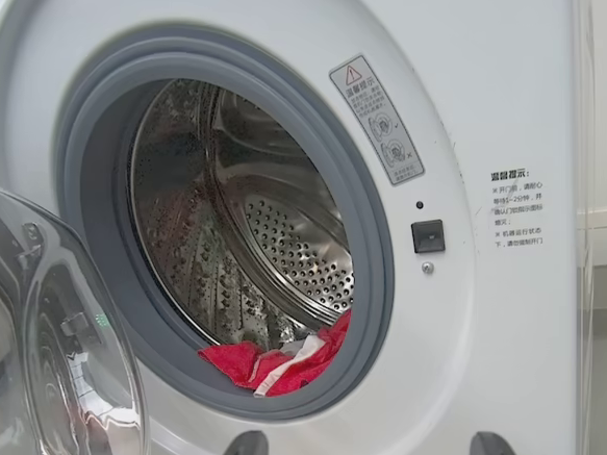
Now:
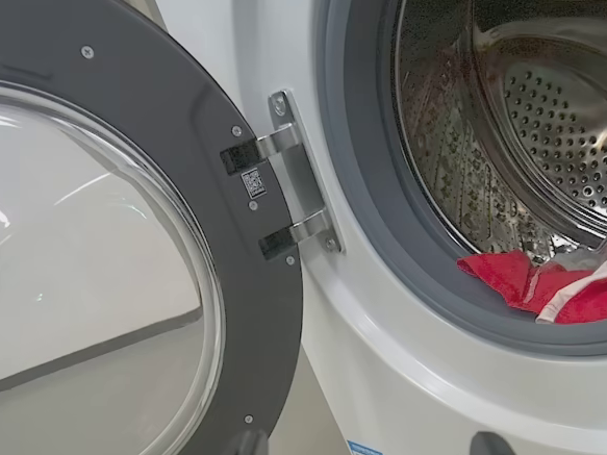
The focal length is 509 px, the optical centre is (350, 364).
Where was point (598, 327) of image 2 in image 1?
[292, 396]
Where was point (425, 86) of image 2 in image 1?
[176, 209]
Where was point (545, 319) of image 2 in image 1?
[259, 393]
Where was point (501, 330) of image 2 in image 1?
[231, 404]
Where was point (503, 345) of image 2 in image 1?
[235, 415]
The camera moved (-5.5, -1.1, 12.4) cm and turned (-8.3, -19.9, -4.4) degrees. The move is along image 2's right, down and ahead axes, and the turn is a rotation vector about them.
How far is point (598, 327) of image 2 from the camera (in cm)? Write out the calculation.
Same point in image 1: (292, 396)
Lens distortion: small
With the camera's turn undone = (292, 396) rotated by (8.3, 19.9, 4.4) degrees = (472, 324)
Disparity in x = 472 - 598 = -126 px
Pixels from centre = 472 - 350 = 122 px
Depth = (focal length * move right - pixels from centre * move ahead) / disparity = (509 * (-5.5) - 122 * 12.4) / (-126) = (-2799.5 - 1512.8) / (-126) = -4312.3 / (-126) = 34.2 cm
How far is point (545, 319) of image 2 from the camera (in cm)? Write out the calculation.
Same point in image 1: (259, 393)
Lens distortion: small
With the camera's turn undone = (259, 393) rotated by (8.3, 19.9, 4.4) degrees = (439, 318)
Disparity in x = 439 - 545 = -106 px
Pixels from centre = 439 - 350 = 89 px
Depth = (focal length * move right - pixels from centre * move ahead) / disparity = (509 * (-5.5) - 89 * 12.4) / (-106) = (-2799.5 - 1103.6) / (-106) = -3903.1 / (-106) = 36.8 cm
